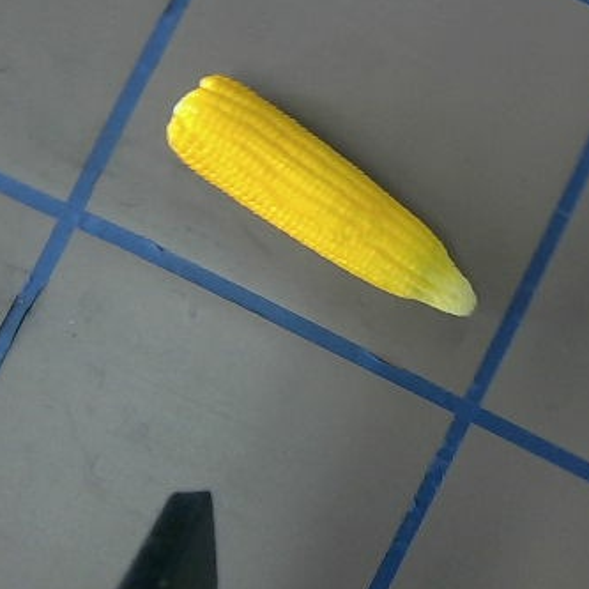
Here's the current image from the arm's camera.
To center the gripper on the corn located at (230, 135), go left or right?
left

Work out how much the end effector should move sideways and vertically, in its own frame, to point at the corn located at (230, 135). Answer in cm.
left 9.4 centimetres and up 7.0 centimetres

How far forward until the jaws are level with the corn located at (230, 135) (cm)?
approximately 25.5 centimetres

